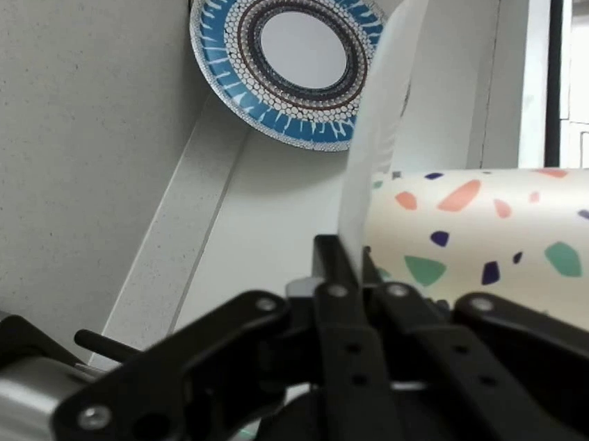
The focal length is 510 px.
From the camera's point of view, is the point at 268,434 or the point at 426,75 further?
the point at 426,75

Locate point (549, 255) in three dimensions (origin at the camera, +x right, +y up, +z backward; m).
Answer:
(0.080, -0.011, -0.171)

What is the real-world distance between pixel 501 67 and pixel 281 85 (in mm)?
357

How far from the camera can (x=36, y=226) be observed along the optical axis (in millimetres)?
584

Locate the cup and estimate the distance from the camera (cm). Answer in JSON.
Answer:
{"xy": [530, 239], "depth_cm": 17.2}

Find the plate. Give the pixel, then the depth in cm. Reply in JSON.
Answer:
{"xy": [339, 100], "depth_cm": 91.2}

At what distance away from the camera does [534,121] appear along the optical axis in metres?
0.458

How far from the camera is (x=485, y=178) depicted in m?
0.188

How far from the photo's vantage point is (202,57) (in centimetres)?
82.4

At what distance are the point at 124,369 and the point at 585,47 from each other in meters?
0.542

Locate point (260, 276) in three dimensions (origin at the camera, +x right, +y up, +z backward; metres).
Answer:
(-0.056, -0.091, -0.824)

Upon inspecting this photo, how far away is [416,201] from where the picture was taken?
0.180 metres

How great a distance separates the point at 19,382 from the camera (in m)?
0.502

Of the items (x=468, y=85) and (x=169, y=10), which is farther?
(x=468, y=85)

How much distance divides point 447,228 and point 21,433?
0.472 m

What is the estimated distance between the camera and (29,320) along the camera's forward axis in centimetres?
60.4

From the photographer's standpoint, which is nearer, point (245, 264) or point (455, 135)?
point (245, 264)

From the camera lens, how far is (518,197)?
0.179m

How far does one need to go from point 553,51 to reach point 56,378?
59.1 cm
